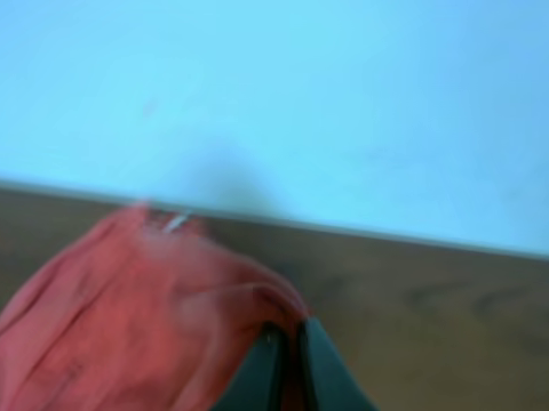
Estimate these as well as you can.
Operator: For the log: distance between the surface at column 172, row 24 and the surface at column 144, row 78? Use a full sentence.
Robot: The 3D distance between the surface at column 172, row 24 and the surface at column 144, row 78 comes to 7.5 centimeters.
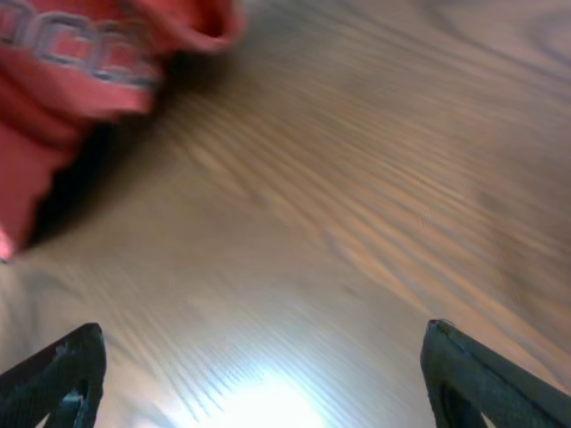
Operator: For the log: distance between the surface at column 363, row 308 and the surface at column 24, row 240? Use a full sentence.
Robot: The 3D distance between the surface at column 363, row 308 and the surface at column 24, row 240 comes to 37.0 centimeters.
